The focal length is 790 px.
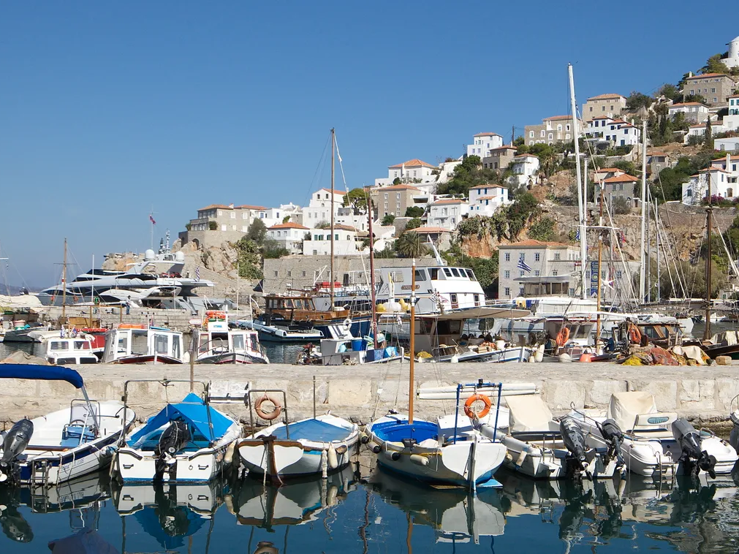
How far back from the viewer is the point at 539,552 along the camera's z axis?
10378 mm

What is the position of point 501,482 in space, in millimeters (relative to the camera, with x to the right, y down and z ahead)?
(2230, 3467, 13173)

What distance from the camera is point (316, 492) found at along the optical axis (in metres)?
12.9

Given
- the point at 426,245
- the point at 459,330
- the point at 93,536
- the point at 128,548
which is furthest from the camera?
the point at 426,245

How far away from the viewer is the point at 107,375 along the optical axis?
678 inches

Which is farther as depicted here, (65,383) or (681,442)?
(65,383)

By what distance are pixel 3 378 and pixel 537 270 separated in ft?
163

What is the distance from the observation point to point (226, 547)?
10.7 meters

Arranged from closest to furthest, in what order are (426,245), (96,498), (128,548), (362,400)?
1. (128,548)
2. (96,498)
3. (362,400)
4. (426,245)

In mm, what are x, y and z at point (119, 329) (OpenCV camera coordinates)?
(-7258, 1544, 23356)

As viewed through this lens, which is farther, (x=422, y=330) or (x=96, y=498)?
(x=422, y=330)

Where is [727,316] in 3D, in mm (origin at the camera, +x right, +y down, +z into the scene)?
(25277, 2817, 54390)

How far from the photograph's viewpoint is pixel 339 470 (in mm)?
13710

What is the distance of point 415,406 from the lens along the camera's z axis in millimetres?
15972

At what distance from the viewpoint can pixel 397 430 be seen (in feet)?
46.2

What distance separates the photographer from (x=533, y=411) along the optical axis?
47.5 ft

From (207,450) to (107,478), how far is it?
1986 mm

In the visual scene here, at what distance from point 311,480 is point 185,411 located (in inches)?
96.5

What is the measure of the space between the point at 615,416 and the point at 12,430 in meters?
10.3

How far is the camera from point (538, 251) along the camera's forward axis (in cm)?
6076

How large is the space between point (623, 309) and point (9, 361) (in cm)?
2388

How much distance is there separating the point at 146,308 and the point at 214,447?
49.1 metres

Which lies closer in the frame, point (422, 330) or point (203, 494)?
point (203, 494)
